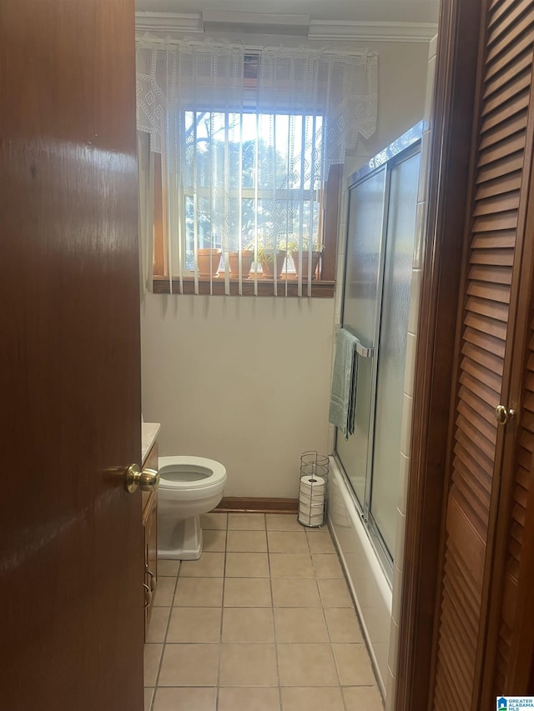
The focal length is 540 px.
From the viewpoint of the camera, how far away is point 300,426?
3.04 meters

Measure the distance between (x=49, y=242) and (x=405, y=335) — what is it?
1377 millimetres

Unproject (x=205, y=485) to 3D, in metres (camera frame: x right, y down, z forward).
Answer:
(-0.28, 0.59, 2.45)

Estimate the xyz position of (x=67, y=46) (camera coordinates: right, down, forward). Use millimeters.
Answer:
(-276, -428, 743)

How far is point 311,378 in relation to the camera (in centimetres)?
299

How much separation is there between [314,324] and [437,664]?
183 cm

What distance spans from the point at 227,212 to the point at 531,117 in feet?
6.25

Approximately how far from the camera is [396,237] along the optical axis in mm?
1993

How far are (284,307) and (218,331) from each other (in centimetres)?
38

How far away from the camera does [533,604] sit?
0.86 m

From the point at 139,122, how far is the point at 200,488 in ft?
5.78

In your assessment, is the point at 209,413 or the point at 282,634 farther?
the point at 209,413

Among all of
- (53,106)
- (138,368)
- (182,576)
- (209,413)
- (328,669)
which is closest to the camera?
(53,106)

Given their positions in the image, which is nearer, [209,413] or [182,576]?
[182,576]

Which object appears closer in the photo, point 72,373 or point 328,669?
point 72,373

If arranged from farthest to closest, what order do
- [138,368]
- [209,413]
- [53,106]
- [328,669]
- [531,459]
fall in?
[209,413] > [328,669] > [138,368] > [531,459] > [53,106]

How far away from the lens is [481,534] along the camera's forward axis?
3.69ft

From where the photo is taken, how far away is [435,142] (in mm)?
1234

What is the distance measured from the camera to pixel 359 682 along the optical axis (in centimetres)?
184

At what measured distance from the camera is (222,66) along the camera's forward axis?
8.53 ft

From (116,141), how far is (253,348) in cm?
205

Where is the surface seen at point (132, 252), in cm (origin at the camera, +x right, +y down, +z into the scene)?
(-26, -20, 105)

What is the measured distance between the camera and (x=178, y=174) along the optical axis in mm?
2648
